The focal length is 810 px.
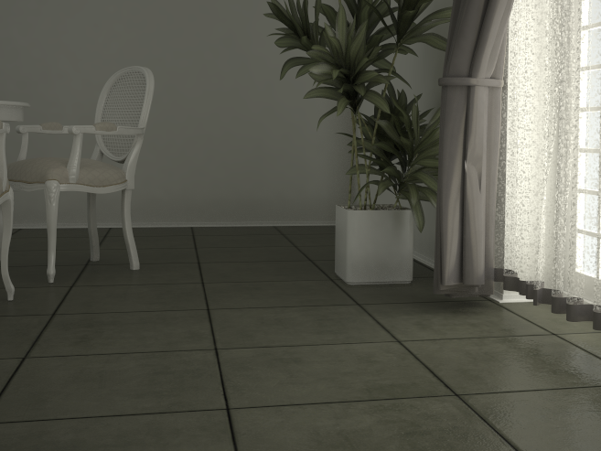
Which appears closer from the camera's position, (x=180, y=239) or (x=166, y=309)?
(x=166, y=309)

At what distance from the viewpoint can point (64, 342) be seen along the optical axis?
9.18ft

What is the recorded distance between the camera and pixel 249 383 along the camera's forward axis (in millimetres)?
2337

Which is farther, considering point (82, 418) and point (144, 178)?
point (144, 178)

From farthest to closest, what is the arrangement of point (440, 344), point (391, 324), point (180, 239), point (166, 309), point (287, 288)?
point (180, 239) > point (287, 288) > point (166, 309) > point (391, 324) > point (440, 344)

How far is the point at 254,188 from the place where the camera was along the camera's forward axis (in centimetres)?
626

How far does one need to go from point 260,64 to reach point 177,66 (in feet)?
2.05

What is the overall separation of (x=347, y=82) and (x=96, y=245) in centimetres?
174

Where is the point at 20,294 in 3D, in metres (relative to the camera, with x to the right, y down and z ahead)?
(-1.20, 0.29, 3.62)

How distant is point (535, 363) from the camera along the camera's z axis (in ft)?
8.27

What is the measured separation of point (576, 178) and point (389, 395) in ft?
3.20

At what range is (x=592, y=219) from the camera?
2.62 metres

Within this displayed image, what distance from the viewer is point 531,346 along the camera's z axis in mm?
2726

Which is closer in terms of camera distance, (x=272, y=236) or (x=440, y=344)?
(x=440, y=344)

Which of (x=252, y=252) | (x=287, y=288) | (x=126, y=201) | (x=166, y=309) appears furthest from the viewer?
(x=252, y=252)

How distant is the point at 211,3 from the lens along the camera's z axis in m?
6.06

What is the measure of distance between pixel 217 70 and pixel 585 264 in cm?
404

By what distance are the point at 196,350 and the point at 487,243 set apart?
1.30m

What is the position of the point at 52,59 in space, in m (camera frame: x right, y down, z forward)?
(-1.80, -1.21, 5.93)

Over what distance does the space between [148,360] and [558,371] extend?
1.25m

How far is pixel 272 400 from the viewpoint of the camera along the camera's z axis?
2193 millimetres

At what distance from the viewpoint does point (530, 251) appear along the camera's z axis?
9.85 ft

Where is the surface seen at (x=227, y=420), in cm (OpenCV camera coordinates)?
(-18, 47, 205)
